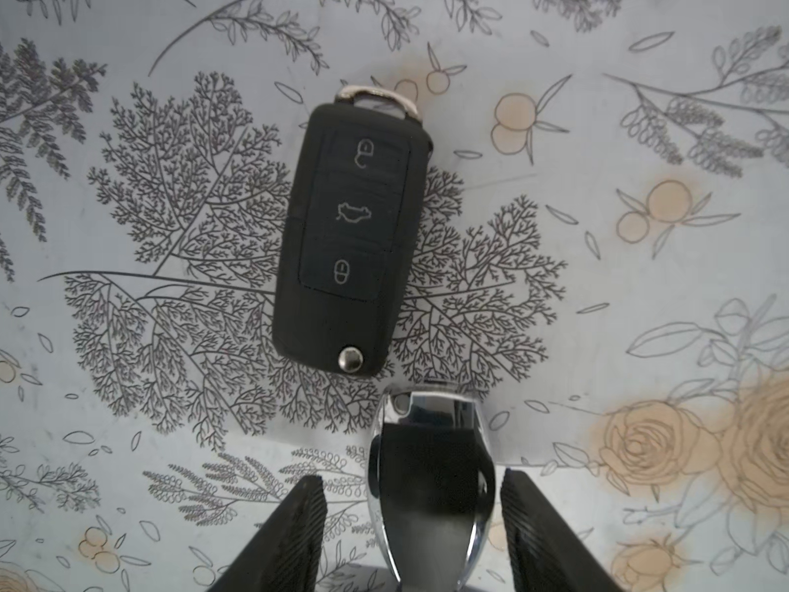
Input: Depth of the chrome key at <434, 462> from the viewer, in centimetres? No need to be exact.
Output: 8 cm
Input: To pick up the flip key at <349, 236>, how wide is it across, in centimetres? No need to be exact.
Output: 3 cm
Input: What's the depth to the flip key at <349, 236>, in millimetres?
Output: 81 mm
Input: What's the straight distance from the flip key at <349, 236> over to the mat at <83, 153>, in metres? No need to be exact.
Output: 0.09 m
